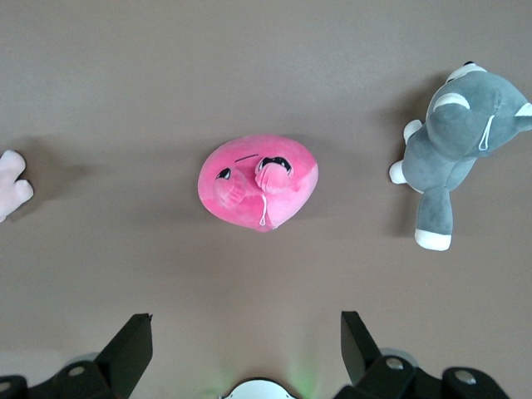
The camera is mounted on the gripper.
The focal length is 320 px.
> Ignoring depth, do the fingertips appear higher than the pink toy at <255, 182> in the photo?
no
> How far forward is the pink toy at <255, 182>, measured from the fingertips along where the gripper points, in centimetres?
28.1 cm
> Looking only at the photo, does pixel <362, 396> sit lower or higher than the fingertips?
lower
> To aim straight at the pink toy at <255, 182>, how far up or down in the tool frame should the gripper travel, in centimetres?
5.3 cm up
